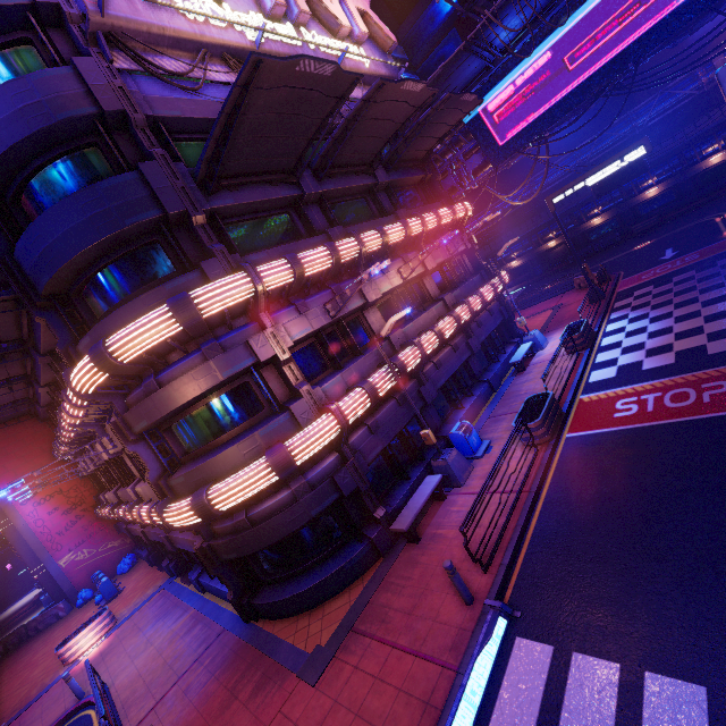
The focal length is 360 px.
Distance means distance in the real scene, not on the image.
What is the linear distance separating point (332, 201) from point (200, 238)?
6.98 meters

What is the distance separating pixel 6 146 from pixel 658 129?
49523 millimetres

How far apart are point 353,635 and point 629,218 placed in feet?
156

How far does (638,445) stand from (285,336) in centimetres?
1043

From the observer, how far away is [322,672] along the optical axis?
8398 millimetres

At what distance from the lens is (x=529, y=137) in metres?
22.4

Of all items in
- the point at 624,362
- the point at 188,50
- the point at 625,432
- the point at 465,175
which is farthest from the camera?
the point at 465,175

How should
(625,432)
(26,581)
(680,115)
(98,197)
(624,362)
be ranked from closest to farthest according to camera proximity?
(98,197) → (625,432) → (624,362) → (680,115) → (26,581)

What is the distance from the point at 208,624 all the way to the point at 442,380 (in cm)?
1281

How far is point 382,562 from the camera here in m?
10.9

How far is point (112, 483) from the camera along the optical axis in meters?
21.2

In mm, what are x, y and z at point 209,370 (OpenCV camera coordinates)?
(-4211, 202, 9945)

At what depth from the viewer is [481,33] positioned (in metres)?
18.0

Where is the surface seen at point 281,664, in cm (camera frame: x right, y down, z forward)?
(-208, 773, 931)

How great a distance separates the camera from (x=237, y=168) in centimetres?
1133

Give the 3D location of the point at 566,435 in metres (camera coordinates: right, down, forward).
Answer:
(6.78, 2.40, 12.09)

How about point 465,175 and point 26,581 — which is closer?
point 465,175

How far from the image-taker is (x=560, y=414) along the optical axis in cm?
1306

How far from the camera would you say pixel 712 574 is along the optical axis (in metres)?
6.18

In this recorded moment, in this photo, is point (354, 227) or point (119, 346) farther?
point (354, 227)

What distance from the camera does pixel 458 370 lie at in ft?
56.5

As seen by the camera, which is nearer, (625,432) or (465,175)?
(625,432)

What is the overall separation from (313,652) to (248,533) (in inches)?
134
